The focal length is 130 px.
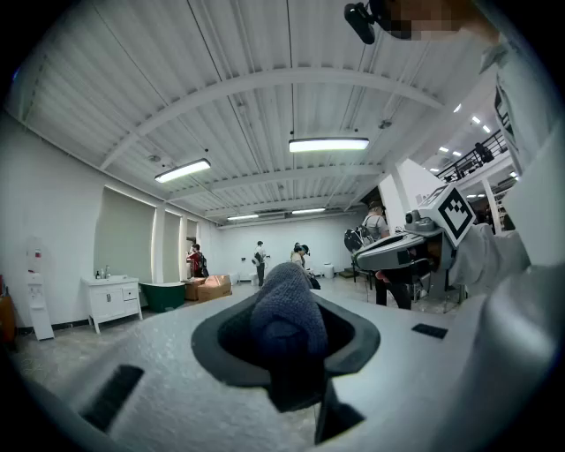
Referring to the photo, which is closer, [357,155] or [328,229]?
[357,155]

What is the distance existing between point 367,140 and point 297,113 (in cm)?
106.2

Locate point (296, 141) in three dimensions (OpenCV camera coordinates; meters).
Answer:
(0.201, -1.115, 1.589)

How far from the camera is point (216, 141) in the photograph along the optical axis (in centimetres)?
173.4

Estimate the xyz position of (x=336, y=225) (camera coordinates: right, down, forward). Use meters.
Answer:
(2.355, -0.015, 5.395)

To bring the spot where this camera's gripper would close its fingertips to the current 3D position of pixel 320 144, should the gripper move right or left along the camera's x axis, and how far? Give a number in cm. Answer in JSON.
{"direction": "right", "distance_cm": 53.9}

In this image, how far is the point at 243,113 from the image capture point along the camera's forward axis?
4.439 feet

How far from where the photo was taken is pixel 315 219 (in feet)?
17.929

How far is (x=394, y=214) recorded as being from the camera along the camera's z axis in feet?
8.825

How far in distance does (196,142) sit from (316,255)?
204.87 inches

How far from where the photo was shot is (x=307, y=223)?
5.451m

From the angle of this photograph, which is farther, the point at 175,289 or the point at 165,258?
the point at 165,258

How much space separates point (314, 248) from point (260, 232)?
2.311 m

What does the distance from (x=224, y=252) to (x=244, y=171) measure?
3.976 m

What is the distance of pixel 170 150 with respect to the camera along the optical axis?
1.640m

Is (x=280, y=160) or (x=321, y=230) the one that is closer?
(x=280, y=160)

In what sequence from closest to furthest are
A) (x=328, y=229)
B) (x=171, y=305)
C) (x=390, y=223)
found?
(x=171, y=305) < (x=390, y=223) < (x=328, y=229)

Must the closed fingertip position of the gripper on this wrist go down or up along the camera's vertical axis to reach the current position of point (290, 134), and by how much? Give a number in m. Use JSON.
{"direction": "up", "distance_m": 1.452}

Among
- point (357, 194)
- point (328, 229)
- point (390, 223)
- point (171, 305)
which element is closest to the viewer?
point (171, 305)

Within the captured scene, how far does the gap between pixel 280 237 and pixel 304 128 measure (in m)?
4.194

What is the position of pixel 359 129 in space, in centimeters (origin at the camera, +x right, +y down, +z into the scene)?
(124.8, -153.5, 166.3)

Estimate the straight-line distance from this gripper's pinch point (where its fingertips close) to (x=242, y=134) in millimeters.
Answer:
2196

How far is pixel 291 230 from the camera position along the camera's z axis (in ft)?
17.839

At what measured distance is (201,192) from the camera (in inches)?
113.60

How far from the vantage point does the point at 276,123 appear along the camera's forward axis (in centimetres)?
157.9

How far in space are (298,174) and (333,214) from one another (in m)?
3.088

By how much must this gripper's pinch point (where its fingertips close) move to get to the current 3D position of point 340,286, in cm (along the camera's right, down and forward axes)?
(174.5, 174.2, 345.5)
